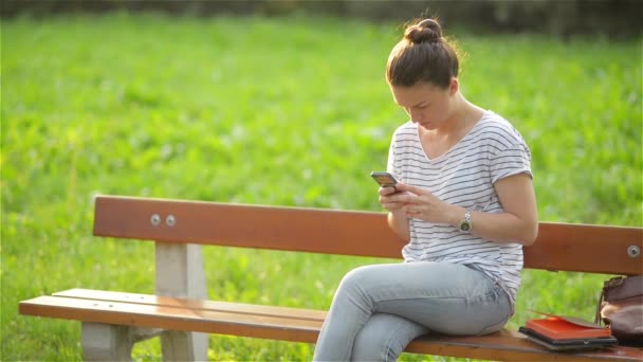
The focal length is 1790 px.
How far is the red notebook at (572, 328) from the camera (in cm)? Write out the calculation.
Edge pixels: (528, 319), (606, 337)
True size ≈ 27.4 cm
Size in the image = √((606 - 528)² + (337 - 319)²) = 80 px
Depth = focal length × true size / size in the image = 1790 × 27.4 / 80 = 613.1 cm
